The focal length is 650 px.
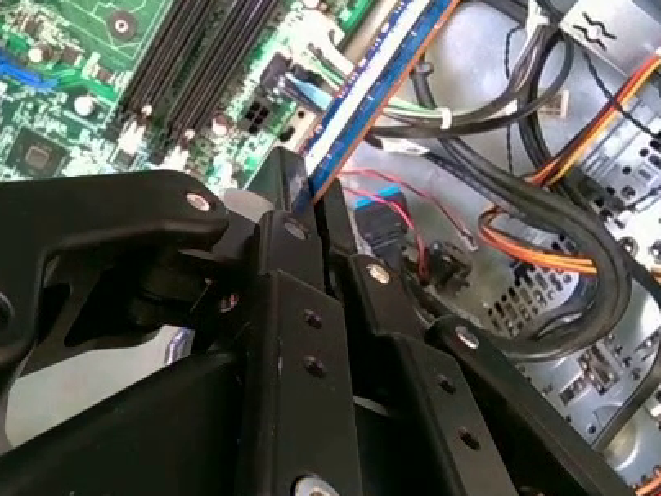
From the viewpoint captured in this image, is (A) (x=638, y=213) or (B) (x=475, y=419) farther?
(A) (x=638, y=213)

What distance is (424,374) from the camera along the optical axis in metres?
0.095

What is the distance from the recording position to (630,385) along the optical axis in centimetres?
26.5

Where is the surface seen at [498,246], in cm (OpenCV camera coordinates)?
(7.2, -0.1, 28.7)

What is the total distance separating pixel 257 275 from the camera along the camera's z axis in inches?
4.05

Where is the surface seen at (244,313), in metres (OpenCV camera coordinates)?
(-0.013, 0.010, 0.099)

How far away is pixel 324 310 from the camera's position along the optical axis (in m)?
0.098

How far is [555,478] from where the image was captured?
0.312 feet

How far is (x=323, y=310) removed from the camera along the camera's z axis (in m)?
0.098

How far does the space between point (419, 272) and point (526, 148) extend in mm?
68

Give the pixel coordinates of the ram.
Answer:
(400, 45)

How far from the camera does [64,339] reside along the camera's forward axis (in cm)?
9.5

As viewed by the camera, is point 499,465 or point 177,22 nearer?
point 499,465

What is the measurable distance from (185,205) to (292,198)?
0.037 meters

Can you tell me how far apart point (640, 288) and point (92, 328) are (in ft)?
0.807

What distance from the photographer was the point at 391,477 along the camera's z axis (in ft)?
0.270

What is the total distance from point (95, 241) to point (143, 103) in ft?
0.622
